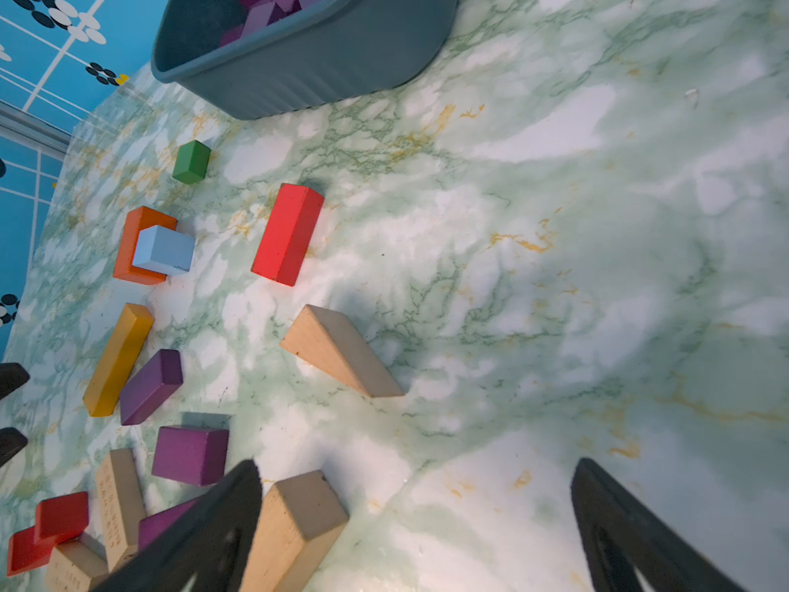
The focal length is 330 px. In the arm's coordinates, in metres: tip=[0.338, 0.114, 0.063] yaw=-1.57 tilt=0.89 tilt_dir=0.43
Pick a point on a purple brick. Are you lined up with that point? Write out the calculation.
Purple brick: at (150, 387)
Going straight down, the gripper lands at: (467, 455)
Offset right in the image ~ -0.240 m
Offset up in the image ~ 0.030 m
Image right, in the arm's axes = (cos(yaw), sin(yaw)) = (cos(-1.57), sin(-1.57)) = (0.001, -1.000)
Image up, in the arm's axes = (-sin(yaw), cos(yaw)) = (1.000, 0.001)
Move = offset right * image right + offset up * image up = -0.240 * (0.001, -1.000) + 0.030 * (1.000, 0.001) = (0.030, 0.240) m
Target = tip + move = (0.338, 0.114) + (0.030, 0.240) = (0.368, 0.354) m
Distance to move = sqrt(0.030**2 + 0.240**2) = 0.242 m
Lined up (within 0.02 m)? 0.242 >= 0.02, so no
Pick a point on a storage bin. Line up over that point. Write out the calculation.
Storage bin: at (347, 48)
Going straight down, the gripper lands at: (467, 455)
Offset right in the image ~ -0.041 m
Offset up in the image ~ 0.189 m
Image right, in the arm's axes = (cos(yaw), sin(yaw)) = (cos(-1.57), sin(-1.57)) = (0.001, -1.000)
Image up, in the arm's axes = (-sin(yaw), cos(yaw)) = (1.000, 0.001)
Move = offset right * image right + offset up * image up = -0.041 * (0.001, -1.000) + 0.189 * (1.000, 0.001) = (0.189, 0.041) m
Target = tip + move = (0.338, 0.114) + (0.189, 0.041) = (0.527, 0.155) m
Distance to move = sqrt(0.189**2 + 0.041**2) = 0.193 m
Lined up to begin with (within 0.02 m)? 0.193 >= 0.02, so no
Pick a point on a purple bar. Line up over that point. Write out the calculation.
Purple bar: at (147, 527)
Going straight down, the gripper lands at: (467, 455)
Offset right in the image ~ -0.195 m
Offset up in the image ~ -0.046 m
Image right, in the arm's axes = (cos(yaw), sin(yaw)) = (cos(-1.57), sin(-1.57)) = (0.001, -1.000)
Image up, in the arm's axes = (-sin(yaw), cos(yaw)) = (1.000, 0.001)
Move = offset right * image right + offset up * image up = -0.195 * (0.001, -1.000) + (-0.046) * (1.000, 0.001) = (-0.046, 0.195) m
Target = tip + move = (0.338, 0.114) + (-0.046, 0.195) = (0.292, 0.309) m
Distance to move = sqrt((-0.046)**2 + 0.195**2) = 0.200 m
Lined up to begin with (within 0.02 m)? 0.200 >= 0.02, so no
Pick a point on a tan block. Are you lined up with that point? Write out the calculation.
Tan block: at (117, 477)
Going straight down, the gripper lands at: (467, 455)
Offset right in the image ~ -0.266 m
Offset up in the image ~ -0.029 m
Image right, in the arm's axes = (cos(yaw), sin(yaw)) = (cos(-1.57), sin(-1.57)) = (0.001, -1.000)
Image up, in the arm's axes = (-sin(yaw), cos(yaw)) = (1.000, 0.001)
Move = offset right * image right + offset up * image up = -0.266 * (0.001, -1.000) + (-0.029) * (1.000, 0.001) = (-0.029, 0.266) m
Target = tip + move = (0.338, 0.114) + (-0.029, 0.266) = (0.309, 0.380) m
Distance to move = sqrt((-0.029)**2 + 0.266**2) = 0.268 m
Lined up (within 0.02 m)? 0.268 >= 0.02, so no
